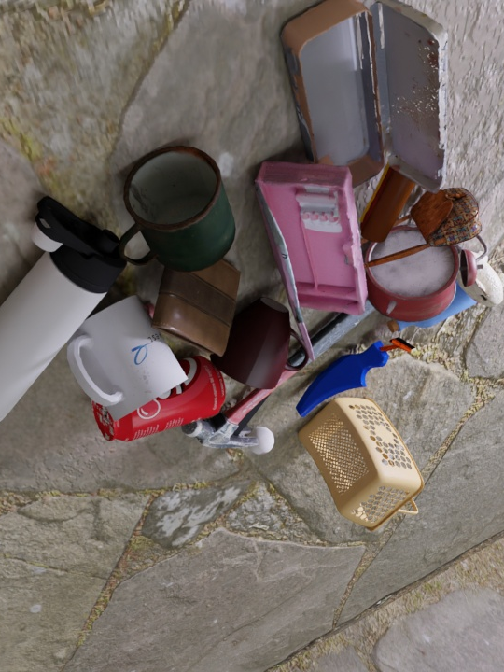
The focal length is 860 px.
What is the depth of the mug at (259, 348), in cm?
99.9
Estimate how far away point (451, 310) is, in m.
1.166
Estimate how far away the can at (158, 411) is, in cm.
98.7
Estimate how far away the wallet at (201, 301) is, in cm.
86.7
